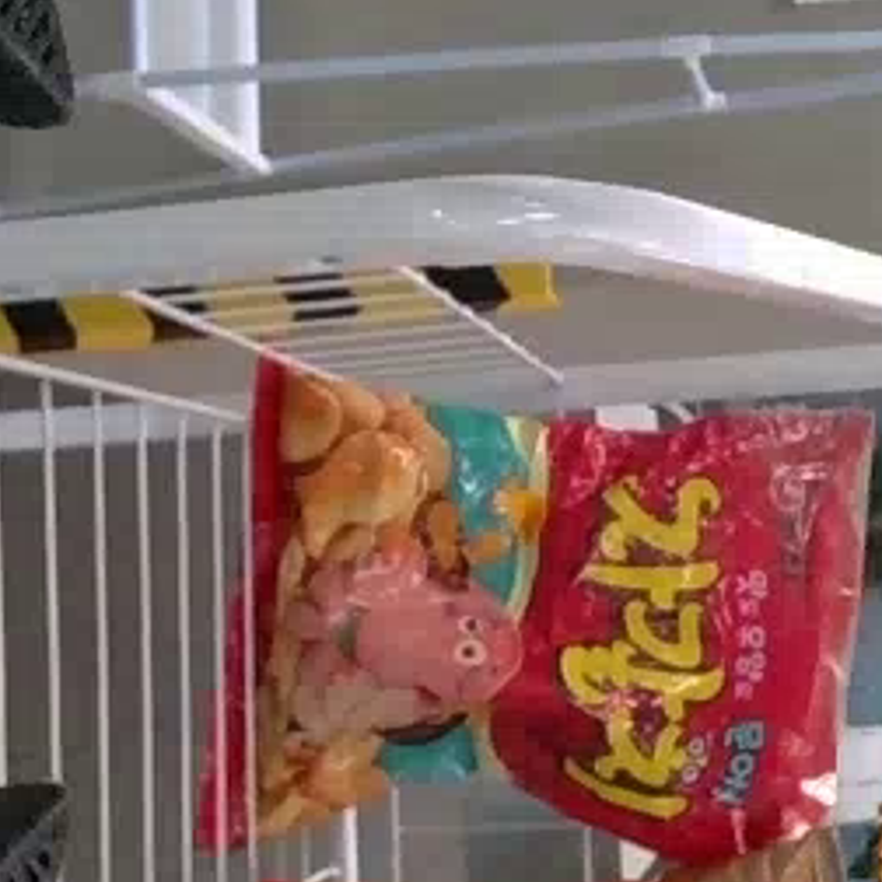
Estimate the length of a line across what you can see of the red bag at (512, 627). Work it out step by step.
True size ≈ 20.3 cm
Edges: (256, 608), (849, 654)
Size in pixels = √((849 - 256)² + (654 - 608)²) = 595 px
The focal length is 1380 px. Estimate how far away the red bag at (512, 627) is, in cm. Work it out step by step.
Distance = focal length · true size / size in pixels = 1380 · 20.3 / 595 = 47.1 cm
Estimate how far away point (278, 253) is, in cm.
28.8
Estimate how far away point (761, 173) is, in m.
1.563
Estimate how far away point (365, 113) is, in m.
1.667
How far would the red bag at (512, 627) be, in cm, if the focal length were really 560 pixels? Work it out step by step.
Distance = focal length · true size / size in pixels = 560 · 20.3 / 595 = 19.1 cm
